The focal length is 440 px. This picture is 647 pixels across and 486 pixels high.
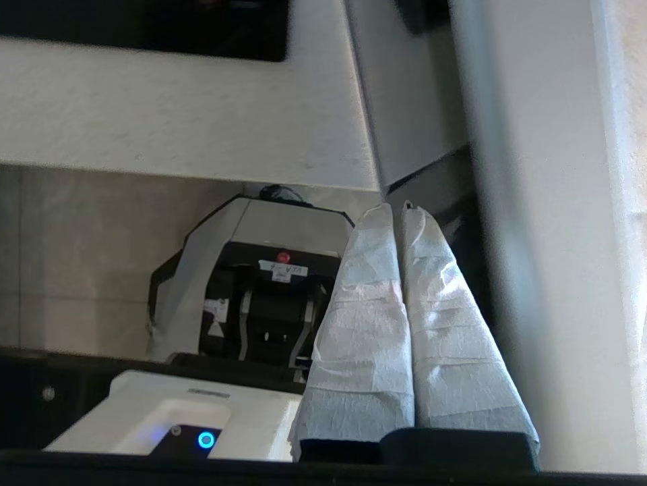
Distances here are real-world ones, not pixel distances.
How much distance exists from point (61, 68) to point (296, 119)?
189 millimetres

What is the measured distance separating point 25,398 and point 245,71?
0.37 meters

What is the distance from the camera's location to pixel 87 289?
1250 mm

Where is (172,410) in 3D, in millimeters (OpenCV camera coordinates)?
(-136, 152, 401)

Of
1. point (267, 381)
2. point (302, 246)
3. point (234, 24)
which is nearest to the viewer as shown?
point (234, 24)

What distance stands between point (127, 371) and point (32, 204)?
98.3cm

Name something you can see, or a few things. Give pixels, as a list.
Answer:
- pale upright panel (538,203)

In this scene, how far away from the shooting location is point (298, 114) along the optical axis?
36.1cm

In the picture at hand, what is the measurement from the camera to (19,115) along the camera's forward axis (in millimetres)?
361

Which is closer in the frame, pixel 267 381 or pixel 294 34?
pixel 294 34

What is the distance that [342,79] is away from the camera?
35.9 centimetres

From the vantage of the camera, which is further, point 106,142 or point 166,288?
point 166,288

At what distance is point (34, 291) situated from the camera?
1.25m

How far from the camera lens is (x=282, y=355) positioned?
103.3cm

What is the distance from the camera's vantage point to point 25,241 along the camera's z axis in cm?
122.4

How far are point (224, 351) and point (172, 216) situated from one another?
16.21 inches

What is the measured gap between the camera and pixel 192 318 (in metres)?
1.02

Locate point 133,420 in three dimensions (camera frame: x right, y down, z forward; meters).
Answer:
(-0.153, 0.144, 0.360)
